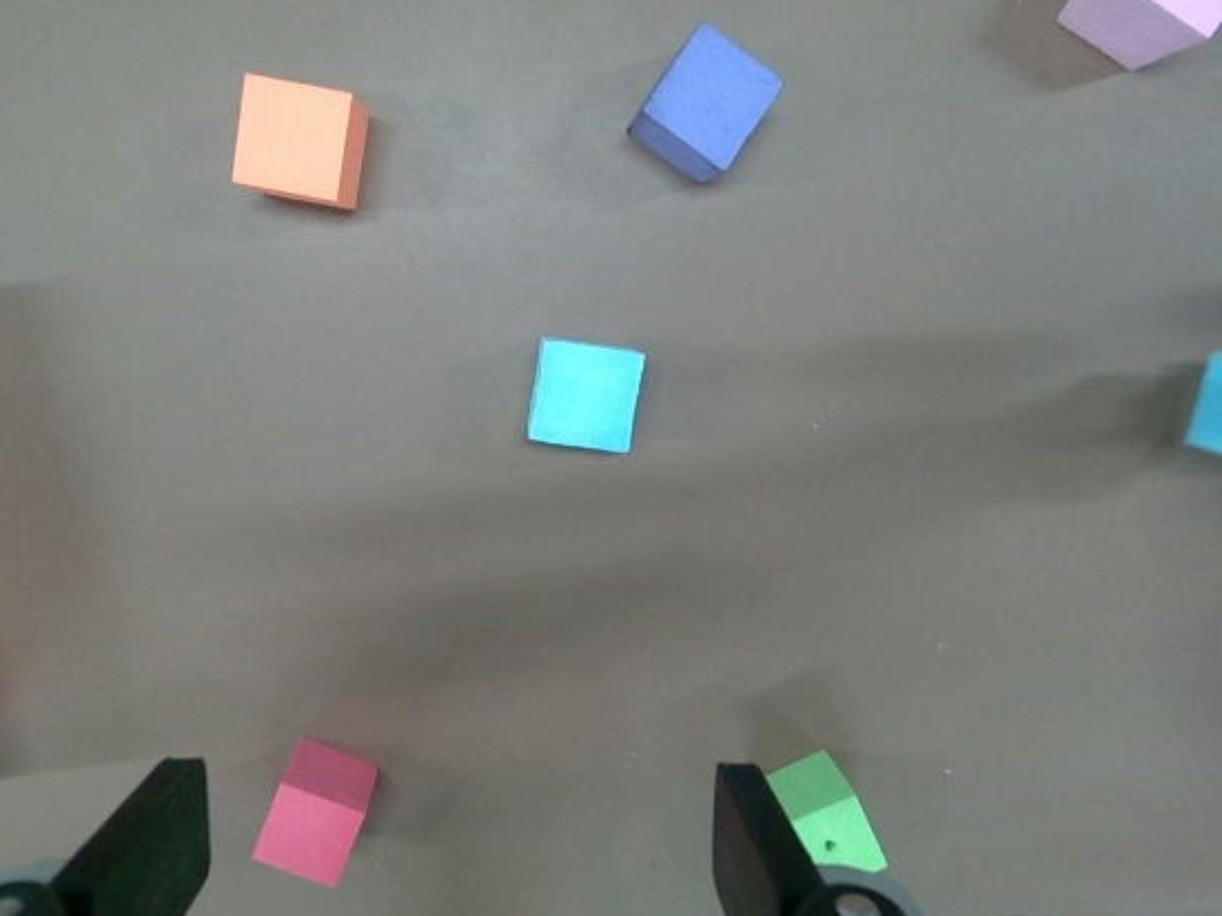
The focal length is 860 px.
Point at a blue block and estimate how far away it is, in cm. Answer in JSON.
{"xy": [717, 92], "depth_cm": 47.5}
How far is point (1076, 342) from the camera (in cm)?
56.8
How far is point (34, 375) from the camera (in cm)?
55.7
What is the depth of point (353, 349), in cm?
55.9
